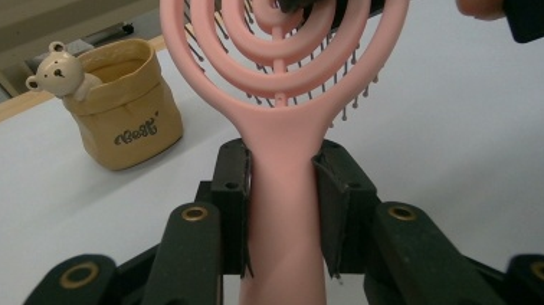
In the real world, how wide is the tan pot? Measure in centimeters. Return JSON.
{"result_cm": 7.0}
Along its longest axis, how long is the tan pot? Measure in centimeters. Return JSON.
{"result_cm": 9.8}
